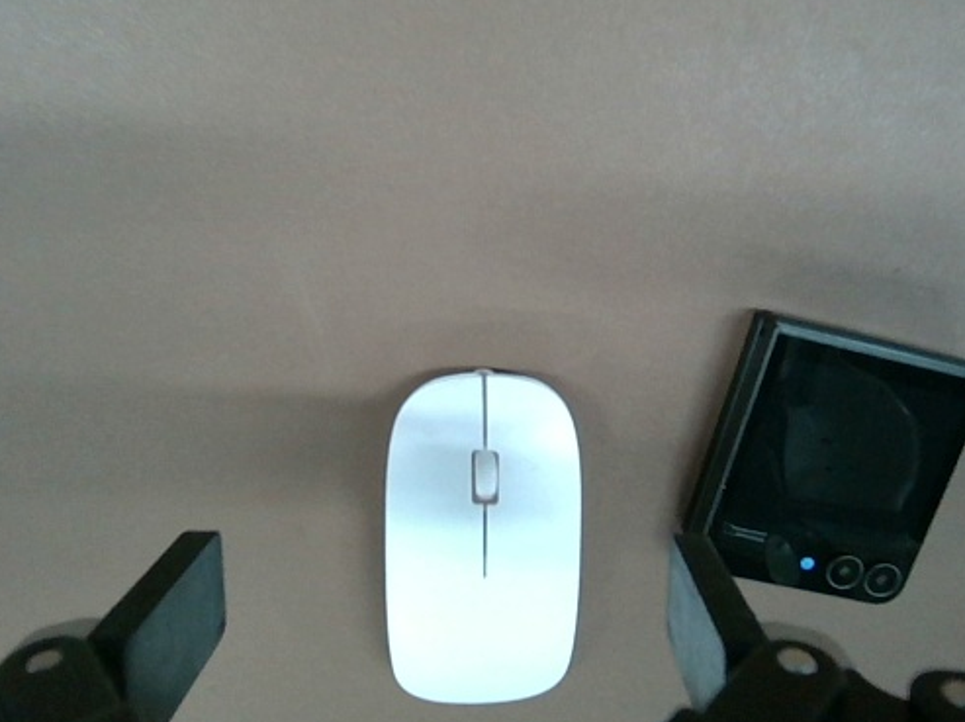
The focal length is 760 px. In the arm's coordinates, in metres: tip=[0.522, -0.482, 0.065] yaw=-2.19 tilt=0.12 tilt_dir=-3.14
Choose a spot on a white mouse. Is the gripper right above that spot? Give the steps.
White mouse: pixel (482, 533)
Spot straight below the gripper: (444, 477)
Offset right in the image ~ 0.010 m
Offset up in the image ~ -0.016 m
Image right, in the arm's axes = (cos(yaw), sin(yaw)) = (cos(-2.19), sin(-2.19)) = (-0.580, -0.814)
Image up, in the arm's axes = (-sin(yaw), cos(yaw)) = (0.814, -0.580)
Move = offset right * image right + offset up * image up = 0.010 * (-0.580, -0.814) + (-0.016) * (0.814, -0.580) = (-0.019, 0.001) m
New position = tip + move = (0.522, -0.482) + (-0.019, 0.001) = (0.503, -0.481) m
Distance to move = sqrt((-0.019)**2 + 0.001**2) = 0.019 m
Lined up (within 0.02 m)? 0.019 < 0.02, so yes
